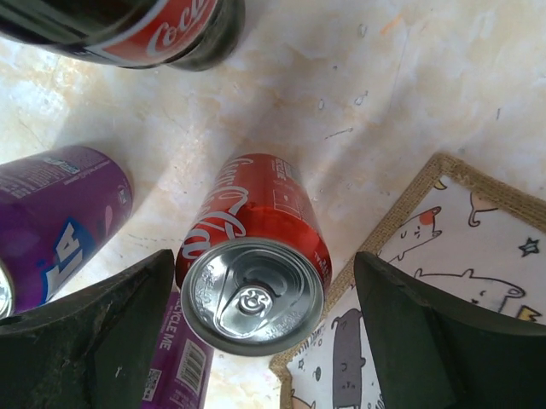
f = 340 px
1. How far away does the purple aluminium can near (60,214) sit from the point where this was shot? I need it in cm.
It's about 14.9 cm away.
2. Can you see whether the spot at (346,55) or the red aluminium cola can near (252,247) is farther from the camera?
The spot at (346,55) is the farther one.
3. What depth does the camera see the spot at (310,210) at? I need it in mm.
Depth: 161 mm.
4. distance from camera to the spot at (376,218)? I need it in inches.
Maybe 9.5 in.
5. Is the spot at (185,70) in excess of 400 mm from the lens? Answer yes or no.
no
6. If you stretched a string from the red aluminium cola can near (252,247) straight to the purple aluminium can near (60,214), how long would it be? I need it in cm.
Estimated: 9.3 cm.
